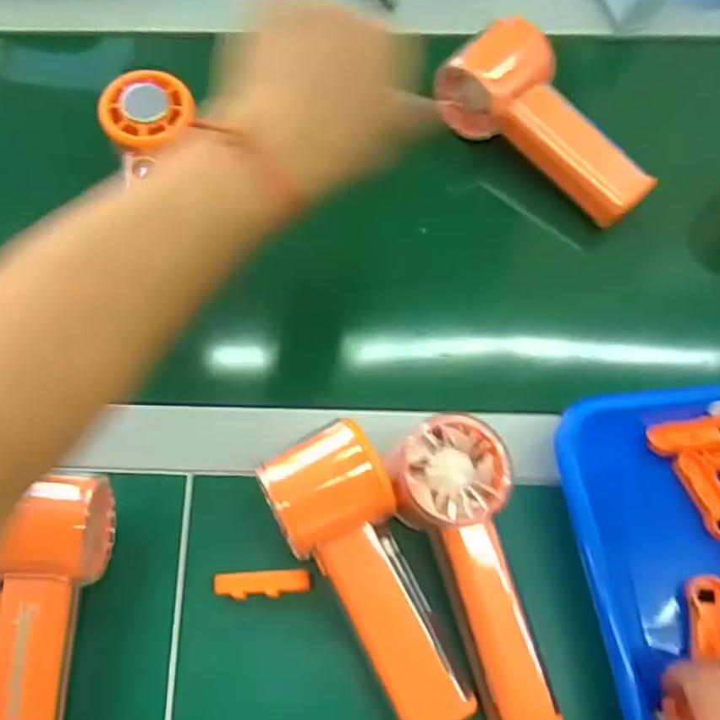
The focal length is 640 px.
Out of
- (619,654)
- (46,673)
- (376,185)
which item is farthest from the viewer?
(376,185)

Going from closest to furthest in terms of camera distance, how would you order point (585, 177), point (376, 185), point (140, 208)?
point (140, 208) → point (585, 177) → point (376, 185)

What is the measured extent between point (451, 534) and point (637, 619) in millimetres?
118

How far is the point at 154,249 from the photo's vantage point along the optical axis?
0.696 feet

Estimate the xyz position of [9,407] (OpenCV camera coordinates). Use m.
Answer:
(-0.109, 0.015, 0.188)

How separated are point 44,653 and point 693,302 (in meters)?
0.724

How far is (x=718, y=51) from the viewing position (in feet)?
2.142

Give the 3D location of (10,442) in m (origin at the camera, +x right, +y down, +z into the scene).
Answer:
(-0.109, 0.026, 0.189)

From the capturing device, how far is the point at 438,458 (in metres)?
0.332

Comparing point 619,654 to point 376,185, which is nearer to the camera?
point 619,654

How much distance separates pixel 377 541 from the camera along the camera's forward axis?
0.327 metres

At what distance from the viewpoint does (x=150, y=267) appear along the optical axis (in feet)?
0.697

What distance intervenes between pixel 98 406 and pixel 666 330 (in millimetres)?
711

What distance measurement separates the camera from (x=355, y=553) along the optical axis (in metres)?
0.324

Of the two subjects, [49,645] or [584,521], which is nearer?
[49,645]

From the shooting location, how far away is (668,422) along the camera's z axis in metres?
0.389

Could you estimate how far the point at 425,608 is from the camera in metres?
0.320

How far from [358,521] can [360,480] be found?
22 mm

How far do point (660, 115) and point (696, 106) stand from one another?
33 millimetres

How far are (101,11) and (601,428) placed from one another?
51.6 cm

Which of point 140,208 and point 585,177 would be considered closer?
point 140,208

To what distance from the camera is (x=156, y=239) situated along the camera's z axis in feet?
0.696

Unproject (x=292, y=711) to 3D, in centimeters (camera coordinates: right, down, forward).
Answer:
(-4.0, 20.5, 36.1)
